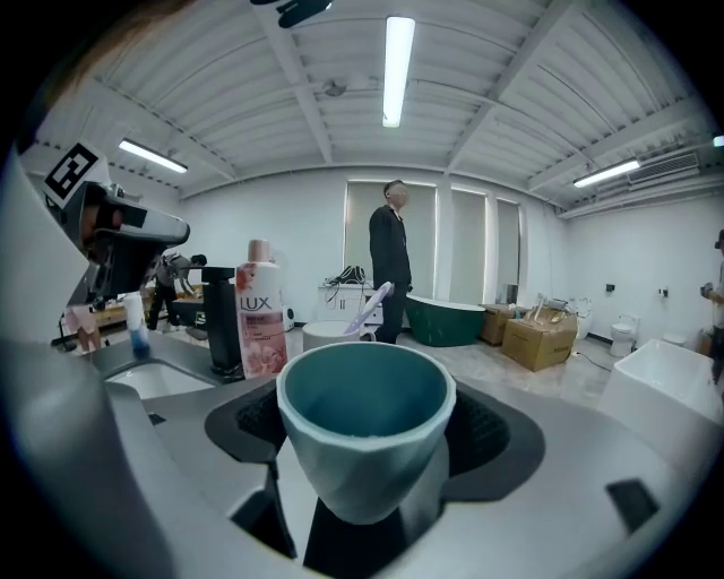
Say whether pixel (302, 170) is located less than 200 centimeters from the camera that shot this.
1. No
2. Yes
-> 1. No
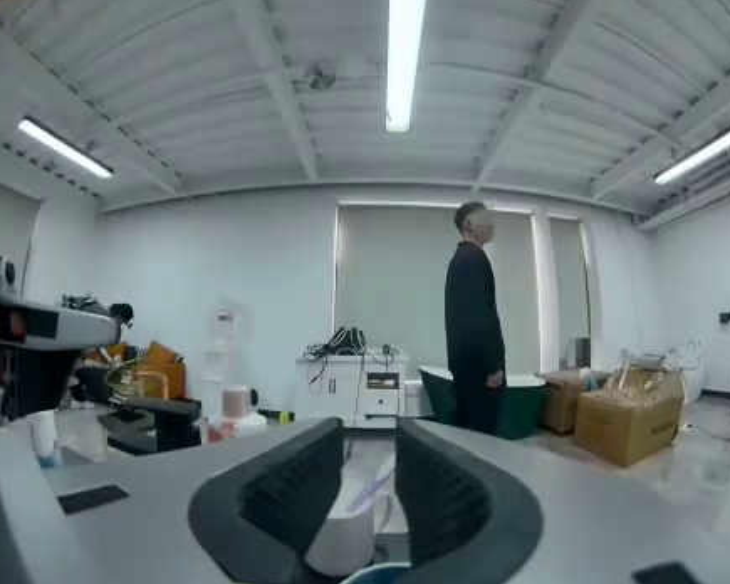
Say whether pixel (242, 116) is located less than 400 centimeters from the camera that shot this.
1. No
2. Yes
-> 2. Yes
